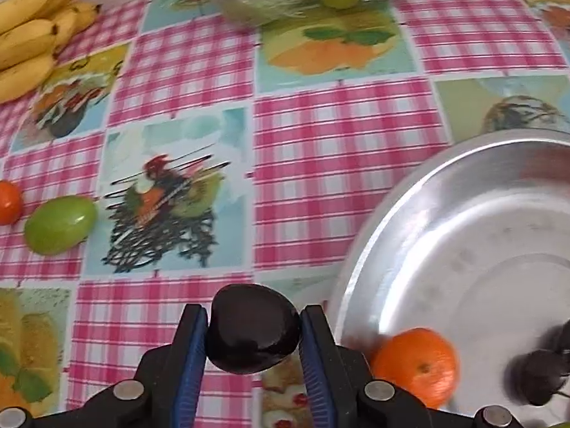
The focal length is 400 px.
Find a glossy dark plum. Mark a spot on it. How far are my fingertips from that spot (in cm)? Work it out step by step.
Where the fingertips would meet: pixel (251, 320), depth ~ 12.9 cm
Glossy dark plum: pixel (252, 327), depth ~ 10.9 cm
Forward = object depth - fingertip depth = 10.9 - 12.9 = -2.0 cm
Right of the fingertips ~ 0.0 cm
Down from the fingertips ~ -0.3 cm
Total distance = sqrt(forward**2 + right**2 + down**2) = sqrt((-2.0)**2 + 0.0**2 + (-0.3)**2) = 2.0 cm
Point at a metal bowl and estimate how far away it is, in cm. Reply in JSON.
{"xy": [485, 168], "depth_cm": 18.5}
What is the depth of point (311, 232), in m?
0.223
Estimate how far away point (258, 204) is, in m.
0.240
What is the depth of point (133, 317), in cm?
22.9
